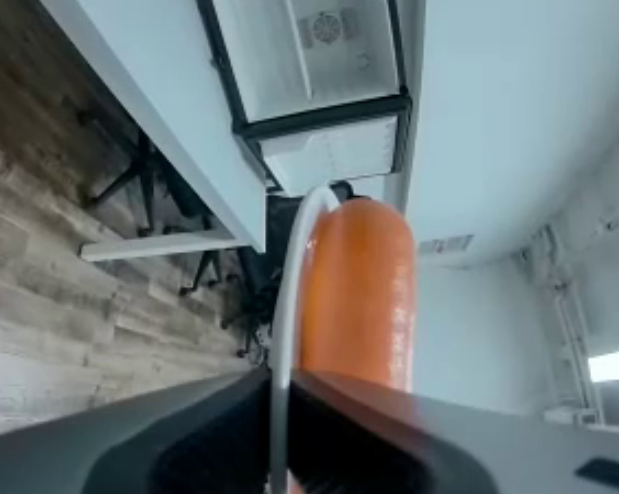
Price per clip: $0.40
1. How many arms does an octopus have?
Eight arms
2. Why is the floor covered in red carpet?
The floor isn't red carpet; it has a wood-plank look.
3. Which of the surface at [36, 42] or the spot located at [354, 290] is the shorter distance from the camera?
The spot located at [354, 290]
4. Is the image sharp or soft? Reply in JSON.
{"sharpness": "soft"}
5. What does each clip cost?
$0.40
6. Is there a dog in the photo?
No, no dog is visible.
